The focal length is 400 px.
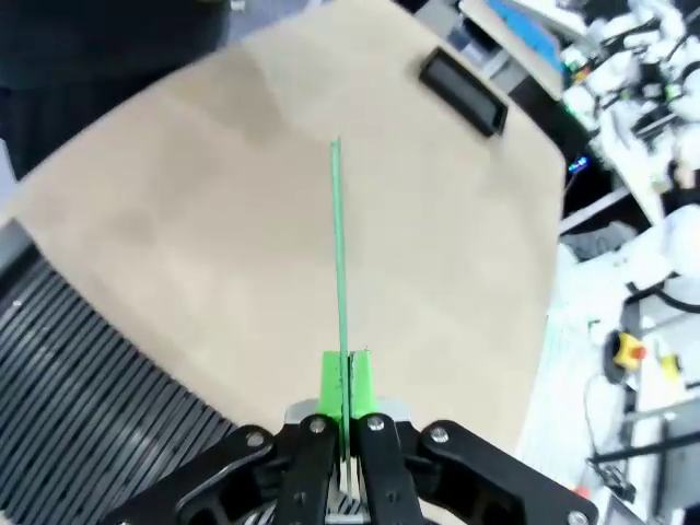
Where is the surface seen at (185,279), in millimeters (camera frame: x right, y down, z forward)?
(-140, 9, 320)

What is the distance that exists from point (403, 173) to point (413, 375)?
0.855 feet

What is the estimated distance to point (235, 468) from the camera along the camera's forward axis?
8.9 centimetres

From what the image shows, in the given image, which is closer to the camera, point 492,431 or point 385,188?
point 492,431

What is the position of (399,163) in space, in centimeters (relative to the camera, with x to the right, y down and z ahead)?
(6.7, -14.0, 51.2)

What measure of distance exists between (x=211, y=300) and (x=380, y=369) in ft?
0.56

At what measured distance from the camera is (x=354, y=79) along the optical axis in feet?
1.79

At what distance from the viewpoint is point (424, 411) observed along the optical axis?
15.05 inches

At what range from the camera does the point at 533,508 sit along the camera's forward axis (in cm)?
7.0

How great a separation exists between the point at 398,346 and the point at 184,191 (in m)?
0.26

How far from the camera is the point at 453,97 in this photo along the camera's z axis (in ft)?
2.06

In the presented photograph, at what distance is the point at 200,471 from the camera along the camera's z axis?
0.279 ft

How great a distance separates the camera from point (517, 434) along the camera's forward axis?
431 mm

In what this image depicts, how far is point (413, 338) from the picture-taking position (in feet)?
1.35

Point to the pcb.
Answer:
(336, 234)

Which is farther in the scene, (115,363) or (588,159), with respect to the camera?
(588,159)

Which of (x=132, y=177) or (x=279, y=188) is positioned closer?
(x=132, y=177)

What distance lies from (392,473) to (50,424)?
0.26 meters
